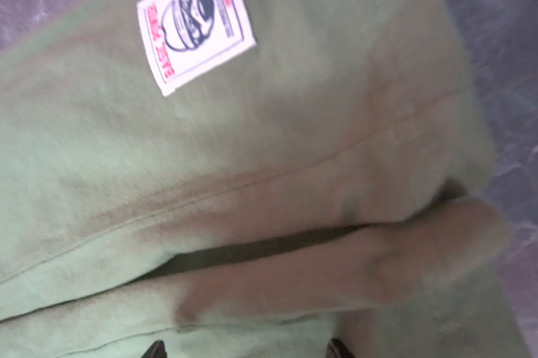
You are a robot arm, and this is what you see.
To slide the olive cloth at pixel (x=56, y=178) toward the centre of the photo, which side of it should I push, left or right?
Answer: Left.
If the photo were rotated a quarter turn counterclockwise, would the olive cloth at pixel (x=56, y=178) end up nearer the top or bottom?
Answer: Bottom.
